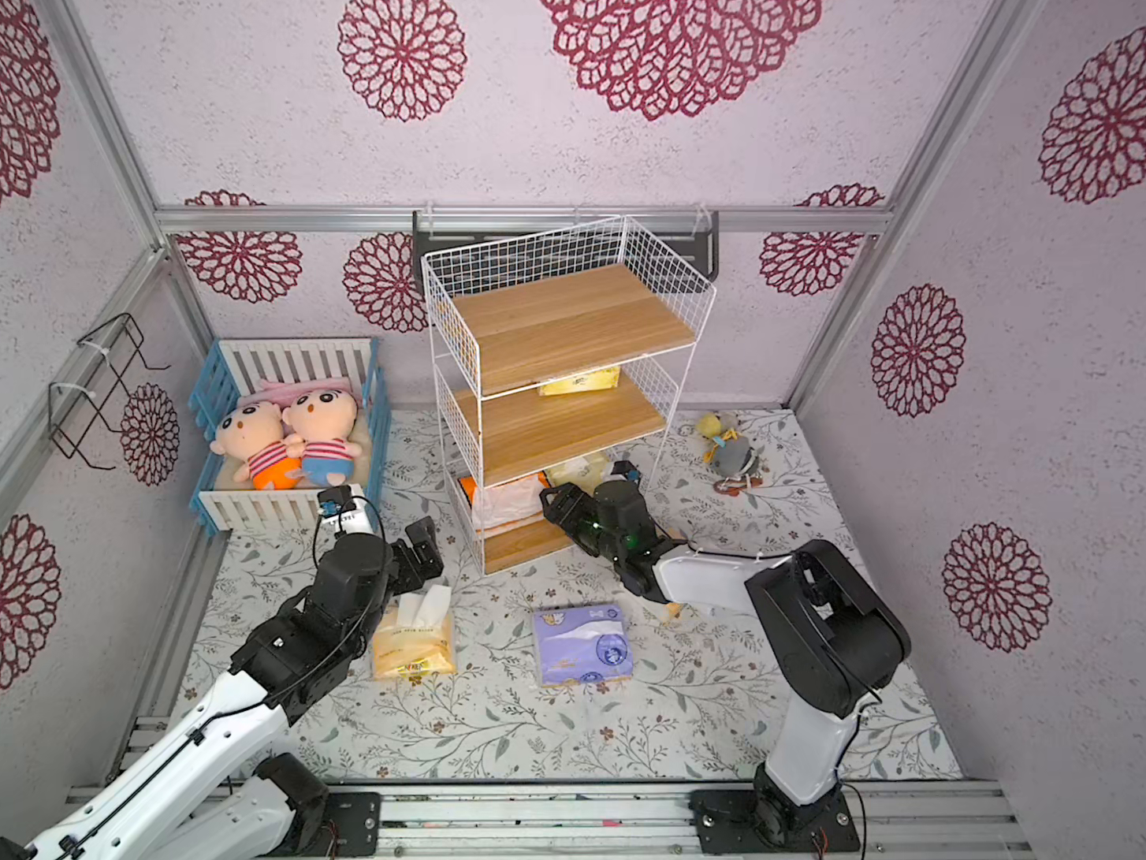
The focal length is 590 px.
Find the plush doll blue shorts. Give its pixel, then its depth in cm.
(325, 422), 100.9 cm
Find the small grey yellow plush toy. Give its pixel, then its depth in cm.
(731, 456), 108.6 cm
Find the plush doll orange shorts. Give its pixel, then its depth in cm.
(254, 435), 102.0 cm
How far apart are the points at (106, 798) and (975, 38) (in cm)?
127.7
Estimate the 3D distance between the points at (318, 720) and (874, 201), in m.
1.188
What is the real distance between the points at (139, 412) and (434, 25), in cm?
71.6
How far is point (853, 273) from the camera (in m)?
1.039
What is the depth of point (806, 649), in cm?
50.4
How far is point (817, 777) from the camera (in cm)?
60.4
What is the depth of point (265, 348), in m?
1.065
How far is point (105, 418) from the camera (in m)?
0.799
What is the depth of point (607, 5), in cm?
75.2
